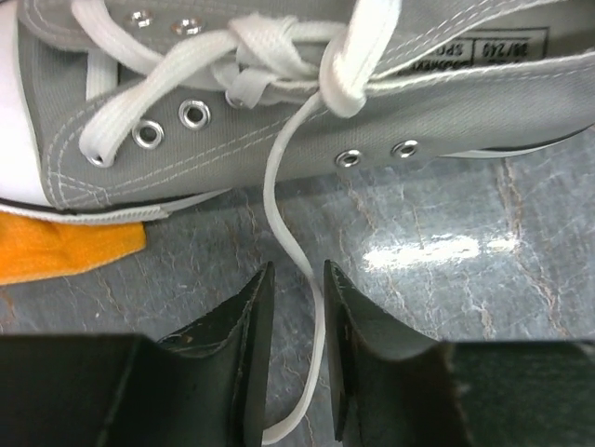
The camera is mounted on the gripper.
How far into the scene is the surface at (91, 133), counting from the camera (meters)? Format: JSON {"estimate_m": 0.100}
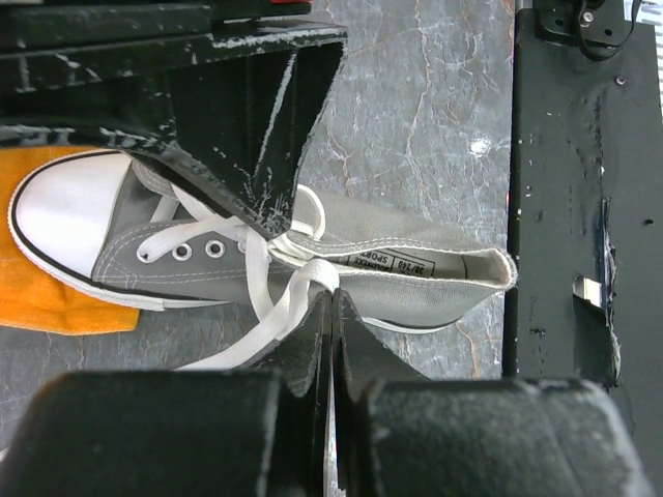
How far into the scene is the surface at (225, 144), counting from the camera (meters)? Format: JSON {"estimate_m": 0.116}
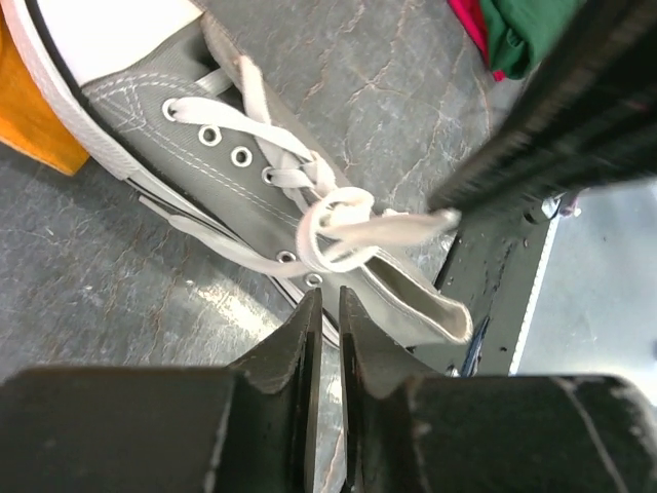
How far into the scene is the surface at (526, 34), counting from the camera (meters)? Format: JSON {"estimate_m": 0.376}
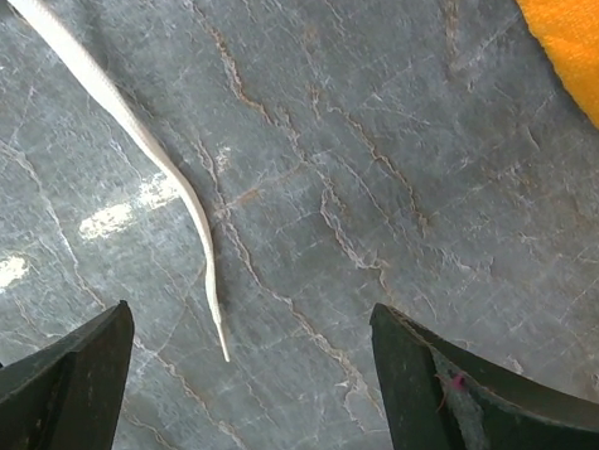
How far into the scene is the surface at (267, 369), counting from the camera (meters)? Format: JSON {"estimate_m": 0.232}
